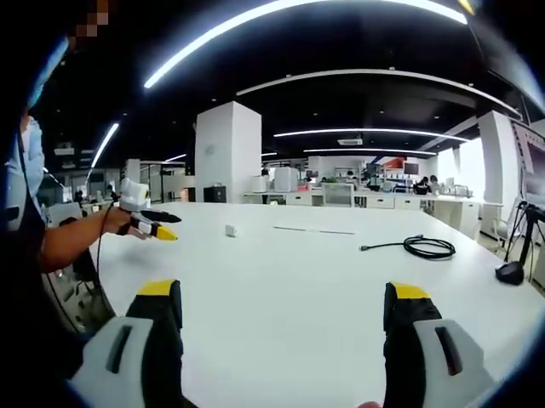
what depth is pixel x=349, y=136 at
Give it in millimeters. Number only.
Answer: 5180
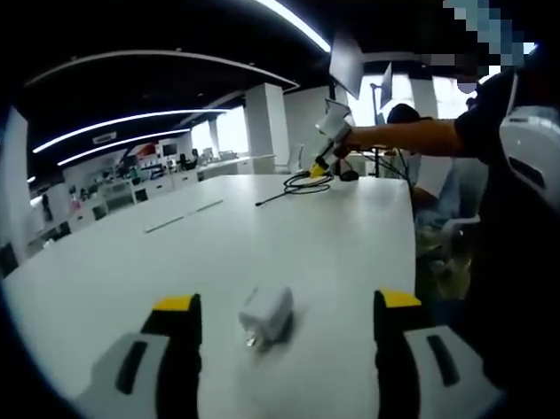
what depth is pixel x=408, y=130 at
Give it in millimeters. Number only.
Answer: 359
